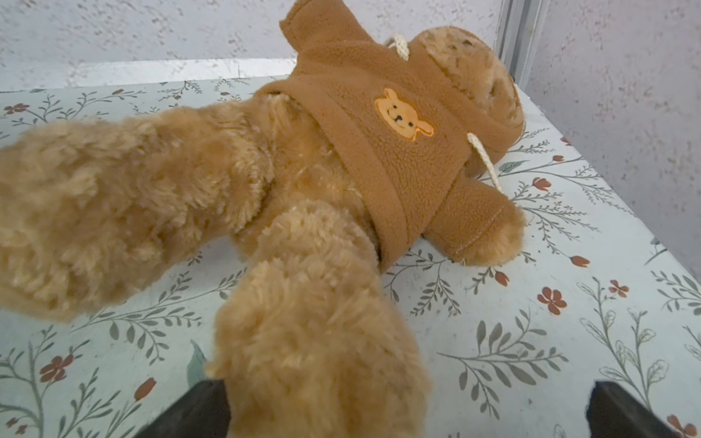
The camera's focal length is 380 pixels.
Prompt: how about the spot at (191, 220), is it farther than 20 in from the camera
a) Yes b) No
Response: b)

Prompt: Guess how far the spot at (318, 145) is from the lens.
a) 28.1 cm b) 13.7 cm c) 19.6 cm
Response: c)

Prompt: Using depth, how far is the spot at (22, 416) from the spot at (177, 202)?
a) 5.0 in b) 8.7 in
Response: a)

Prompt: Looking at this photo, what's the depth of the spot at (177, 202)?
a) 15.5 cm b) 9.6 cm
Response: a)

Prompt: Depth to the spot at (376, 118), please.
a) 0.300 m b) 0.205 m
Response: b)

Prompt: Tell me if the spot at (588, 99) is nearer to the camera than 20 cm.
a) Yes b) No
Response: b)

